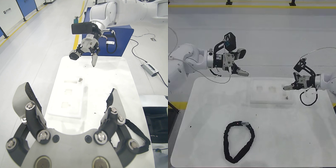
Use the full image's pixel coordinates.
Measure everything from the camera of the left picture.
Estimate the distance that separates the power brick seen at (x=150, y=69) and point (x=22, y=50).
290.3 centimeters
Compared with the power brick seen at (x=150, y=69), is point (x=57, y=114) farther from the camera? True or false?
false
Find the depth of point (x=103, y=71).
65.2 centimeters
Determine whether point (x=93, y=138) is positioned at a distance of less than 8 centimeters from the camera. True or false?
true
